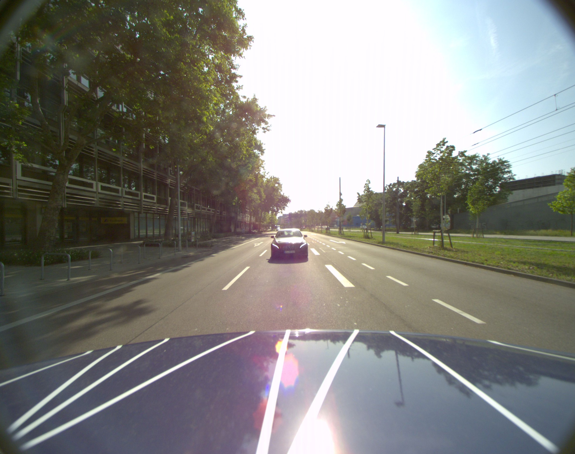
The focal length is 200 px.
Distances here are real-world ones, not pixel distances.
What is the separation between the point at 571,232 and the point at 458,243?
22.6 meters

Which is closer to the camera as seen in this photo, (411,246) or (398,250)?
(398,250)

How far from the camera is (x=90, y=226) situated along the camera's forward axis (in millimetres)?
20338

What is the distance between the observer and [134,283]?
21.6 ft

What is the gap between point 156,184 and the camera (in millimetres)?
24071

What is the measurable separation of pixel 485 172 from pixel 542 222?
25.6 m

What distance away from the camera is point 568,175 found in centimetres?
2383

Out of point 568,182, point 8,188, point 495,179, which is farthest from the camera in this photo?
point 495,179

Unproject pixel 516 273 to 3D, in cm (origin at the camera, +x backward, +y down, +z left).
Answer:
(-586, 127, -661)

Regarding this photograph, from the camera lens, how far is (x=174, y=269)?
879cm

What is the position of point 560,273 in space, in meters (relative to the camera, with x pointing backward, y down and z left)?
(-5.74, 1.27, -7.75)

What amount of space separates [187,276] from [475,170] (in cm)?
7412

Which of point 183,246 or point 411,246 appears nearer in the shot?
point 411,246

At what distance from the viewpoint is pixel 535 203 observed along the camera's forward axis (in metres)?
32.0

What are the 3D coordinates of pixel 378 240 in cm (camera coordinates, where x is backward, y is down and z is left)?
(-1914, 103, -855)

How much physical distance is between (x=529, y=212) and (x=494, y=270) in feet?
139

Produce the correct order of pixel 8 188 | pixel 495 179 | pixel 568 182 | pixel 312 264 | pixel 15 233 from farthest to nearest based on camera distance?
pixel 495 179 → pixel 568 182 → pixel 15 233 → pixel 8 188 → pixel 312 264

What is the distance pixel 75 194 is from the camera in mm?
14965

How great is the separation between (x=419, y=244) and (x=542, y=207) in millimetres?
34052

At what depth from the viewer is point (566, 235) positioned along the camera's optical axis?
25.2 metres

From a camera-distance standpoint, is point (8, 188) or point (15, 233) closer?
point (8, 188)

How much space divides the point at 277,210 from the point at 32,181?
48.4 metres

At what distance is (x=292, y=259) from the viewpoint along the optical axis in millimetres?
10336
